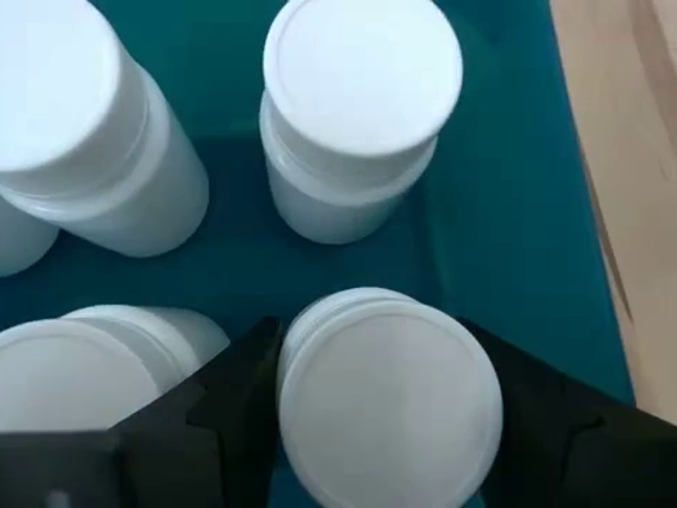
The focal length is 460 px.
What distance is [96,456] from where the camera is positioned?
34 mm

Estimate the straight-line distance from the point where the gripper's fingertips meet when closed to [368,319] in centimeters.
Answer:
3.2

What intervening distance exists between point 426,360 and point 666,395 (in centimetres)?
12.6

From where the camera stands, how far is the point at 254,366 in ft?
0.26

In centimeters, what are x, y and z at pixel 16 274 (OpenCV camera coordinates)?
(-10.0, 0.6, 13.7)

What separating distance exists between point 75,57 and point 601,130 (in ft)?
0.55

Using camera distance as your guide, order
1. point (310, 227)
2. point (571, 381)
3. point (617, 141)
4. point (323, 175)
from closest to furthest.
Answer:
point (571, 381), point (323, 175), point (310, 227), point (617, 141)

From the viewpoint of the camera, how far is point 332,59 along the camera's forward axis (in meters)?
0.09

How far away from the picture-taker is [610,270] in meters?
0.16

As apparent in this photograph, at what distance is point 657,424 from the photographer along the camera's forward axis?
0.06 meters

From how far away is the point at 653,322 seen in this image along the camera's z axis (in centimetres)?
15.9

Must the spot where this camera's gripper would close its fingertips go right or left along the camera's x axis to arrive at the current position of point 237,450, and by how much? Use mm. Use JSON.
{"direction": "left", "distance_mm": 21}

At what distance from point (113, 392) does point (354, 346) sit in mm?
43

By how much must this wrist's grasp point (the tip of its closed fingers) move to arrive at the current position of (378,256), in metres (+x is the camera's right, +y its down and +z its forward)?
(0.006, -0.019, 0.037)

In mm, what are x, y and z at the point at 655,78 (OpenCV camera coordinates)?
(118, -66, 173)

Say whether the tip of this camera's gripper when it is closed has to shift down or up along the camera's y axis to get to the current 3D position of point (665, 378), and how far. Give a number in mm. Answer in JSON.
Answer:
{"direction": "down", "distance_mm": 22}

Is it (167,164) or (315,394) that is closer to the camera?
(315,394)

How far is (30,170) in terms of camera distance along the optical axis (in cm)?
7.8

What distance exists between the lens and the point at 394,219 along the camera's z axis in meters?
0.15

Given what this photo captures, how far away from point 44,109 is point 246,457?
69 mm

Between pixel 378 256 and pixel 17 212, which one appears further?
pixel 378 256

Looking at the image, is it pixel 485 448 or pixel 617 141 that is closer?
pixel 485 448

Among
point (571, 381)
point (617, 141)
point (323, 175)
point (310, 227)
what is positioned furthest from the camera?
point (617, 141)

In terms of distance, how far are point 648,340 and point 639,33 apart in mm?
115

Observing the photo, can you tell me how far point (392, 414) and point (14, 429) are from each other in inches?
2.55

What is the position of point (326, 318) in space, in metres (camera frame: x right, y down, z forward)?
(-0.002, 0.012, 0.082)

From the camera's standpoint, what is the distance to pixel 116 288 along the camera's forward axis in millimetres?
139
